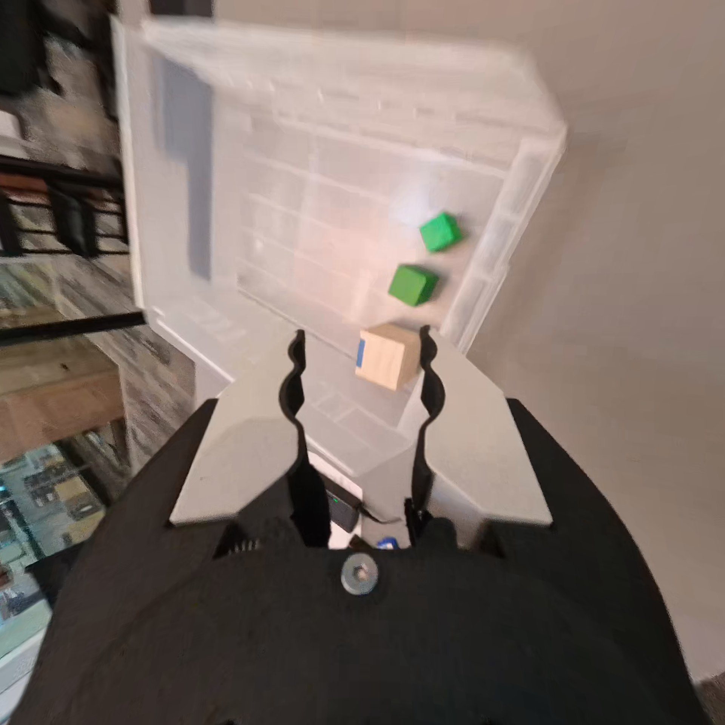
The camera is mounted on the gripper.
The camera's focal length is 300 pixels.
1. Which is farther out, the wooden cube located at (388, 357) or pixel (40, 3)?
Pixel (40, 3).
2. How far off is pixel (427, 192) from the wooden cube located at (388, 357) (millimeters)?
~124 mm.
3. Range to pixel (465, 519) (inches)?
~2.5 in.
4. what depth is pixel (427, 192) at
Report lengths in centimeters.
~22.3 cm.
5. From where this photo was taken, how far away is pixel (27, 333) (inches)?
~47.5 in.
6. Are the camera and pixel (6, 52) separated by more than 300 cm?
No.
